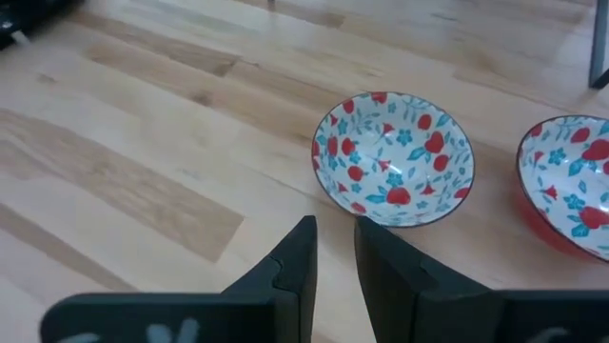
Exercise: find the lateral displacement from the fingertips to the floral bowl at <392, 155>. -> About 6.7 cm to the right, I think.
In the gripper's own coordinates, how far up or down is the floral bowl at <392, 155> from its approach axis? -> It's 2.8 cm down in the gripper's frame.
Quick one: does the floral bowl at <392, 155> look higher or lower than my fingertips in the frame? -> In the frame, the floral bowl at <392, 155> appears higher than the fingertips.
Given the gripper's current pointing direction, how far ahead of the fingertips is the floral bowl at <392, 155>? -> About 17.1 cm, forward only.
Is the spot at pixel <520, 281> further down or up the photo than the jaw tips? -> In the photo, the spot at pixel <520, 281> appears further down.
